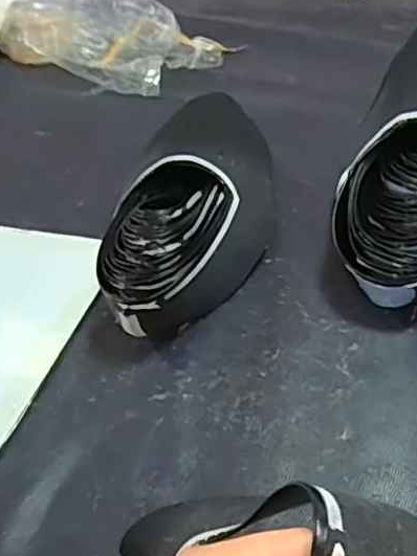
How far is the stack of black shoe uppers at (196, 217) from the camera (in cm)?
53.8
